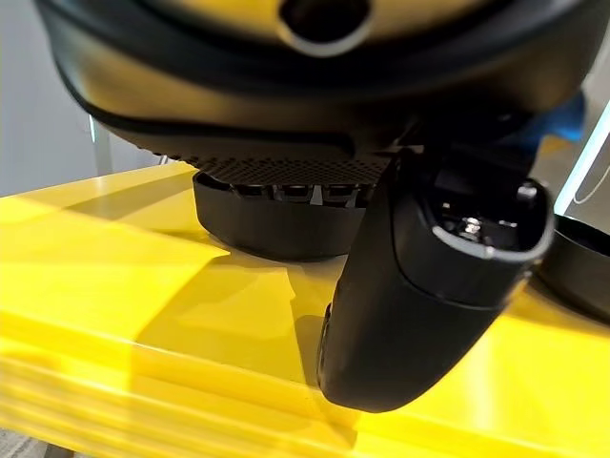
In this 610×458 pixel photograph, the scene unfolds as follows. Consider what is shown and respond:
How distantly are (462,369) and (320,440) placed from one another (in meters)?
0.07

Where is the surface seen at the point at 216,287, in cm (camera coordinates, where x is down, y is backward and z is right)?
(2.4, -14.3, -5.0)

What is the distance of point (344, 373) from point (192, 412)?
71 mm

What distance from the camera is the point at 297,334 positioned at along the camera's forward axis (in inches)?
4.83

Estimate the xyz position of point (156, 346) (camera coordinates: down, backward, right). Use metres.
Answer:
(0.042, -0.115, -0.064)

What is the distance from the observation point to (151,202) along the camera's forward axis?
0.792 feet

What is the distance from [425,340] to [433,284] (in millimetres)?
16

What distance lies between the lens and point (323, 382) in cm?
8.6

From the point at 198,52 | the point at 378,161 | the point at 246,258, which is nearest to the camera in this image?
the point at 198,52

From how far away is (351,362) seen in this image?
7.3 cm

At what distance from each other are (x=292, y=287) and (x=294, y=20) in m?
0.13

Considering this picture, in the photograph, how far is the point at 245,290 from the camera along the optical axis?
0.476ft

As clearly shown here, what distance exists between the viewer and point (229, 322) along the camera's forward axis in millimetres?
126

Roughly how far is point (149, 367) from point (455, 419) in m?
0.12

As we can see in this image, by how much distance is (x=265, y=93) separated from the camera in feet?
0.16

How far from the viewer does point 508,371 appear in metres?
0.13

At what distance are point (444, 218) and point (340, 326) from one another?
0.137 ft

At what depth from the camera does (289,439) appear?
102 mm

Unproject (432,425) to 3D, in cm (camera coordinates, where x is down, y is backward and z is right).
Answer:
(6.6, -10.4, 4.1)

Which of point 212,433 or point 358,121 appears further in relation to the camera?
point 212,433

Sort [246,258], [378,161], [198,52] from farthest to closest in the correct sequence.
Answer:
1. [246,258]
2. [378,161]
3. [198,52]

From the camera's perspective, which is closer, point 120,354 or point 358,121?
point 358,121

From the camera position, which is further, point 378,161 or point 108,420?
point 108,420
